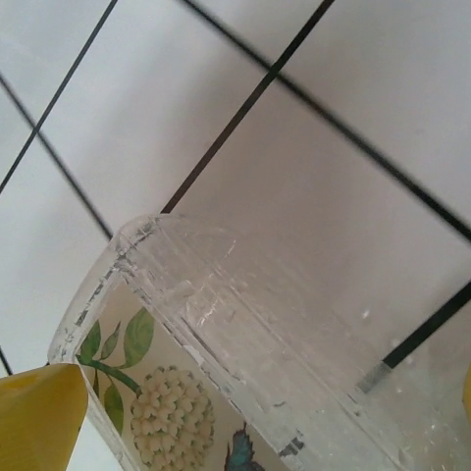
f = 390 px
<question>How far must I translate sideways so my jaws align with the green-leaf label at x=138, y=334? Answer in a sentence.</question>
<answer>The left/right gap between the gripper fingers and the green-leaf label at x=138, y=334 measures 4 cm to the left.</answer>
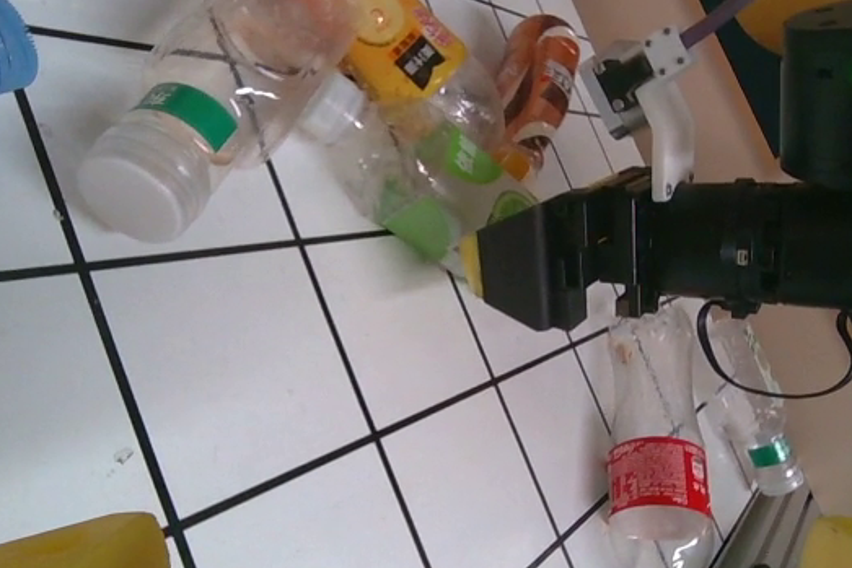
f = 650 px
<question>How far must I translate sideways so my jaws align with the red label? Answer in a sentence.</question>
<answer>The left/right gap between the gripper fingers and the red label measures 11 cm to the right.</answer>
